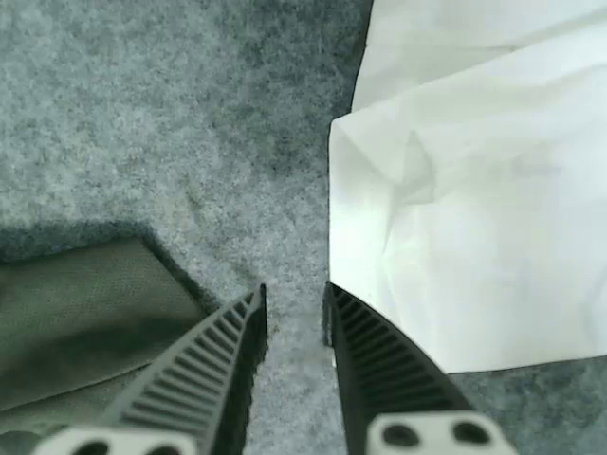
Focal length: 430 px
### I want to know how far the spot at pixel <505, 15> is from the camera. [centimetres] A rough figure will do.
14

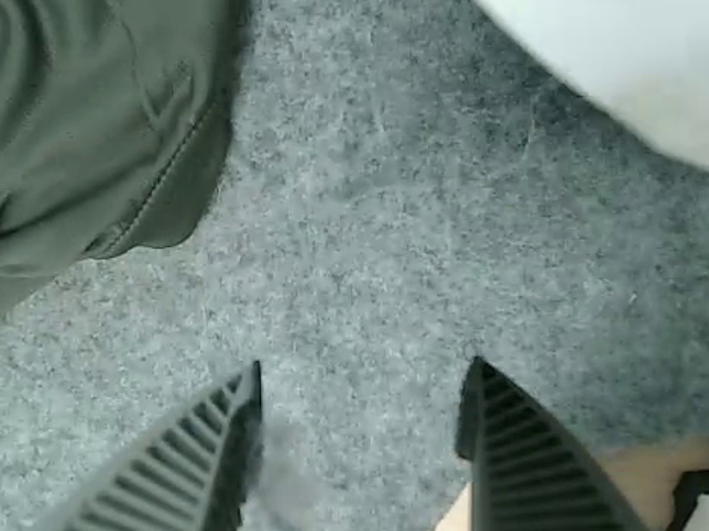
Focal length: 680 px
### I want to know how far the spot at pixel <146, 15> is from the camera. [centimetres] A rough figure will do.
19

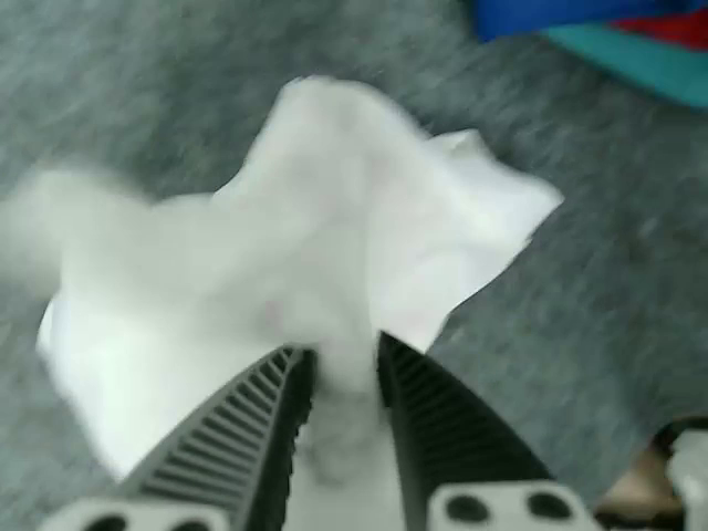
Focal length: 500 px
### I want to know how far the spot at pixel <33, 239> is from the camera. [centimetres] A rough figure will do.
23

